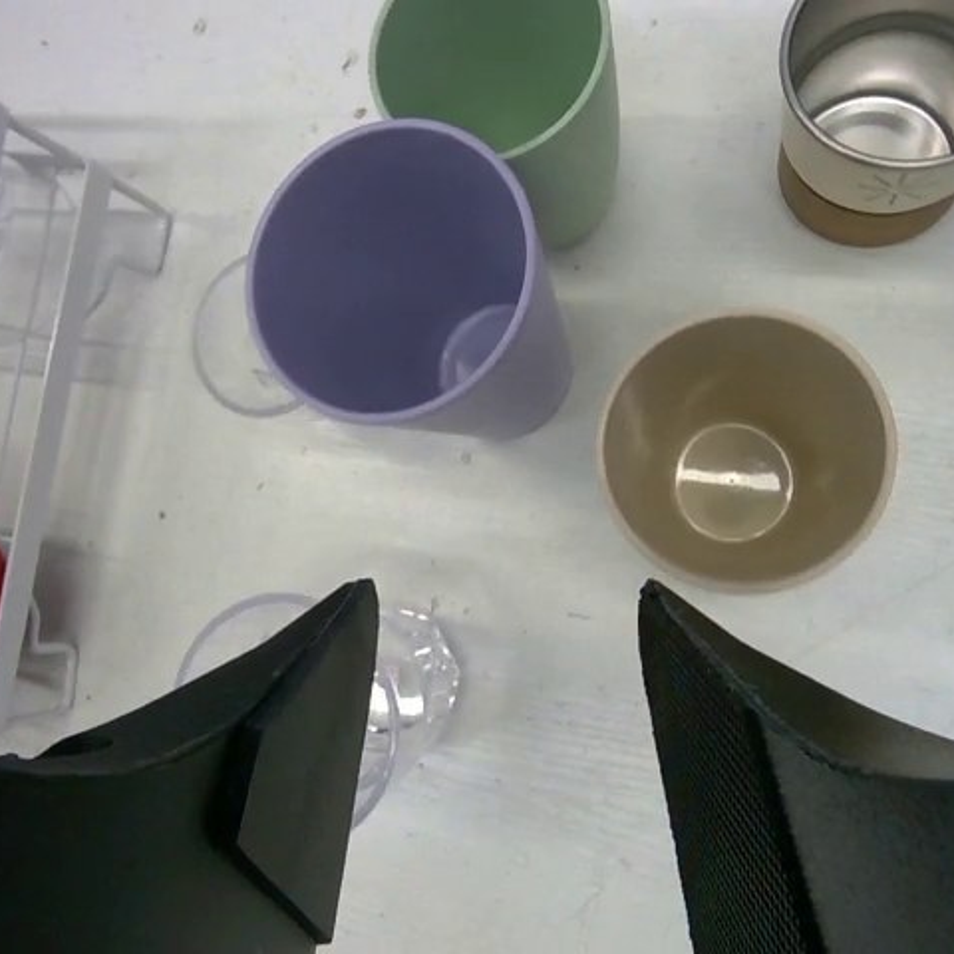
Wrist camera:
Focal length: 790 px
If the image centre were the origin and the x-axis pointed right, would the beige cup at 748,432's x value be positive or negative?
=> Positive.
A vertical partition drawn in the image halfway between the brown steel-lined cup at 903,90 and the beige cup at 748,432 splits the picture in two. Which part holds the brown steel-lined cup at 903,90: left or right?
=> Right.
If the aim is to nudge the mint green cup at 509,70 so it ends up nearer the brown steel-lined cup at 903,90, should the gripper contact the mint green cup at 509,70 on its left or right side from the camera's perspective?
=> Left.
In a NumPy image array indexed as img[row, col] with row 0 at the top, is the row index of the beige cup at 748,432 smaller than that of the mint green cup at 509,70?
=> No.
